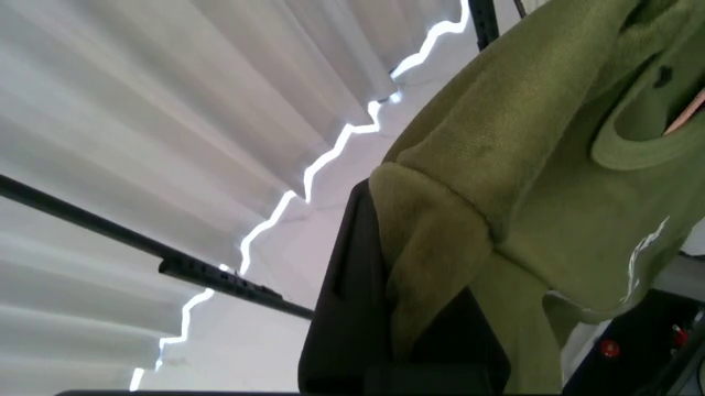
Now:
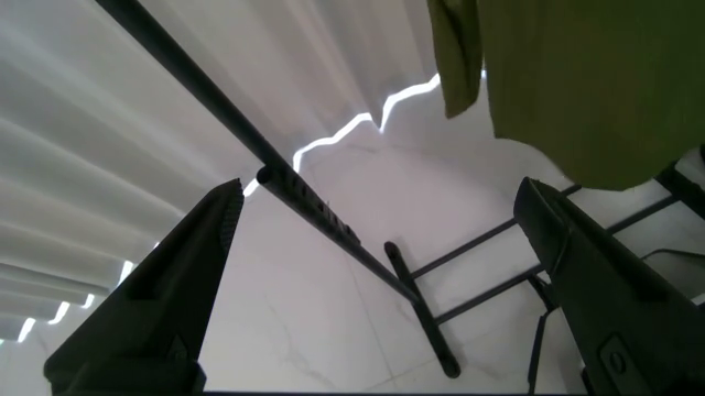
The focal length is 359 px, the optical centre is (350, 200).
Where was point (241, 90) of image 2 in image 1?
[172, 206]
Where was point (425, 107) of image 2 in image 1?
[336, 169]
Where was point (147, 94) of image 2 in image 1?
[88, 235]
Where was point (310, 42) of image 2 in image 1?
[217, 150]
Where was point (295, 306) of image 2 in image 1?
[273, 381]
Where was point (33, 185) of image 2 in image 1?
out of view
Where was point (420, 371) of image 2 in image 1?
out of view
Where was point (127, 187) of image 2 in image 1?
[90, 324]
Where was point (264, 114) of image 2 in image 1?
[200, 219]
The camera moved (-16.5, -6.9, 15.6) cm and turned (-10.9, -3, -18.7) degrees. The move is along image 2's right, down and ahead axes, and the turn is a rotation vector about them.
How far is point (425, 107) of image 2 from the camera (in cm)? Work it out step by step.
In image 1: (336, 169)
Lens distortion: small
Corrected for the turn = (336, 169) rotated by (10.9, 3, 18.7) degrees = (377, 99)
Shift in x = 377 - 425 = -48 px
Pixels from centre = 377 - 350 = 27 px
Depth = (focal length × move right - pixels from centre × move ahead) / shift = (359 × (-16.5) - 27 × 15.6) / (-48) = (-5923.5 - 421.2) / (-48) = -6344.7 / (-48) = 132.2 cm
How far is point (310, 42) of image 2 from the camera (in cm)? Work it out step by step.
In image 1: (217, 150)
Lens distortion: small
Corrected for the turn = (217, 150) rotated by (10.9, 3, 18.7) degrees = (266, 41)
Shift in x = 266 - 310 = -44 px
Pixels from centre = 266 - 350 = -84 px
Depth = (focal length × move right - pixels from centre × move ahead) / shift = (359 × (-16.5) - (-84) × 15.6) / (-44) = (-5923.5 - (-1310.4)) / (-44) = -4613.1 / (-44) = 104.8 cm
